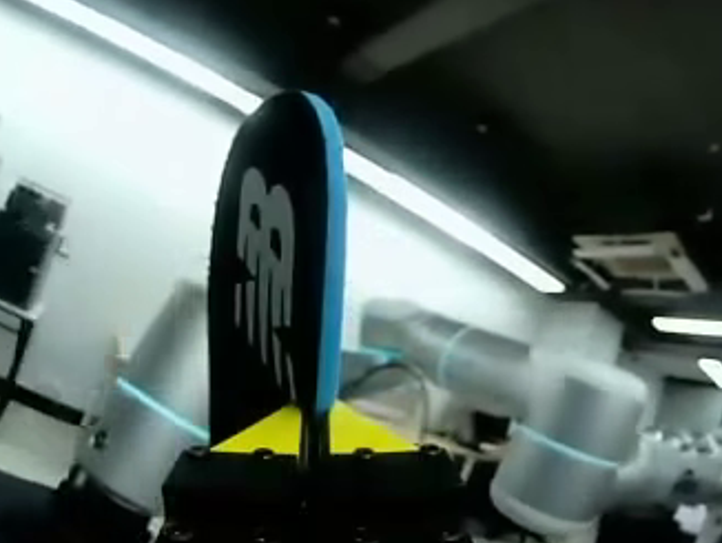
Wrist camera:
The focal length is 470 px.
What's the camera depth reading for the spot at x=224, y=114, in feet? Format: JSON
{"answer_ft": 10.2}
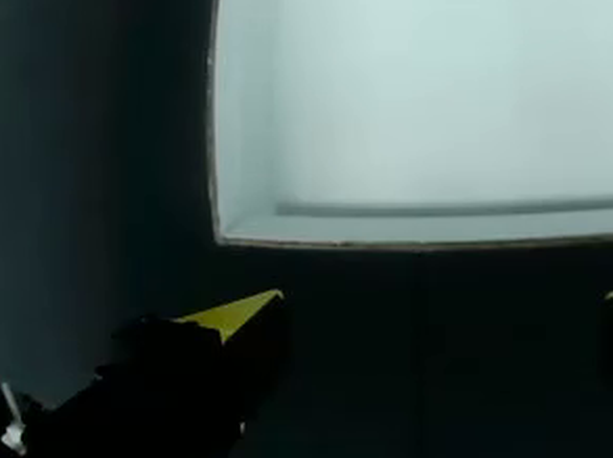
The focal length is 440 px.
What's the camera depth reading for the empty shoebox near x=229, y=38, in feet? Format: JSON
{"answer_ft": 0.9}
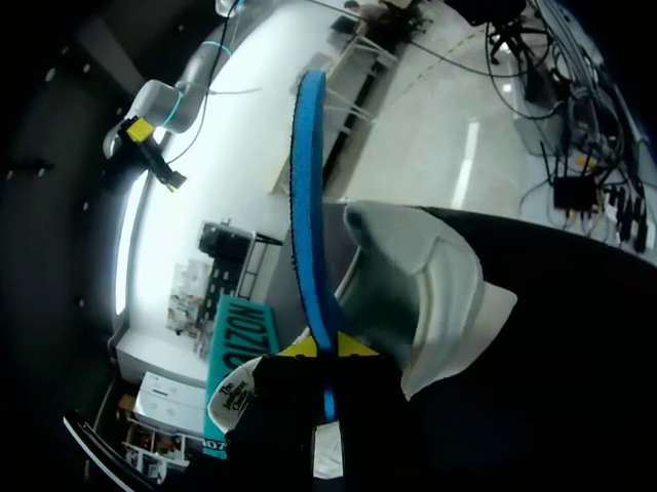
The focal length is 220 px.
What's the camera depth reading for the spot at x=464, y=170, in feet? Format: JSON
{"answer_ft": 3.3}
